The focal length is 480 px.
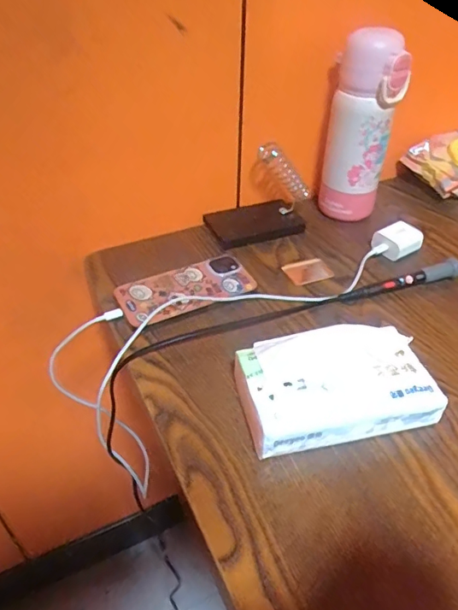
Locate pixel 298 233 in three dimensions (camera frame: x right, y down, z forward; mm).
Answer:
(86, -88, 595)

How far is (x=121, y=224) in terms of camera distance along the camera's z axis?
609 millimetres

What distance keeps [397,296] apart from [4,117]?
1.331 ft

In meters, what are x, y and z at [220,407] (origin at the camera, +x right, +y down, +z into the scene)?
(-0.008, 0.087, 0.410)

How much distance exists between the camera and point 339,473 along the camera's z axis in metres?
0.370

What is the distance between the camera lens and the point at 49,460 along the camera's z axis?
2.915 ft

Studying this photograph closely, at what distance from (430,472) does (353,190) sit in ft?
1.127

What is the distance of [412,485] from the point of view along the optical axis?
0.362 meters

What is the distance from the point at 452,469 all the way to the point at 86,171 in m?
0.407

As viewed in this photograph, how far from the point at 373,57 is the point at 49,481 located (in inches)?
34.16

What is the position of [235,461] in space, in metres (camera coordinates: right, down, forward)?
(0.005, 0.121, 0.374)

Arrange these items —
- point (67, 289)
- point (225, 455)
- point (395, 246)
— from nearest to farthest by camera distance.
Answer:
point (225, 455), point (395, 246), point (67, 289)

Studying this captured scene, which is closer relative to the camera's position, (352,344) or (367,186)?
(352,344)

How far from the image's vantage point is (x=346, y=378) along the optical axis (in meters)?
0.381

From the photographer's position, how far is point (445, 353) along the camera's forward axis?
462 mm

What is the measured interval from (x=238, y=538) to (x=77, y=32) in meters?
0.372

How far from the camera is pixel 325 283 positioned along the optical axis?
0.526 metres

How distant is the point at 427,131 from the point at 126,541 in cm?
97.3

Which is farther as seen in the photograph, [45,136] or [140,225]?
[140,225]

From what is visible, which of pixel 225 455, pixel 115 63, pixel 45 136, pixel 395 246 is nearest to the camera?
pixel 45 136

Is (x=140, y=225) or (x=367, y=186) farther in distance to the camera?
(x=140, y=225)

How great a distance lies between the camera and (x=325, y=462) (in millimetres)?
377

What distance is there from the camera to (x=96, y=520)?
0.996 m
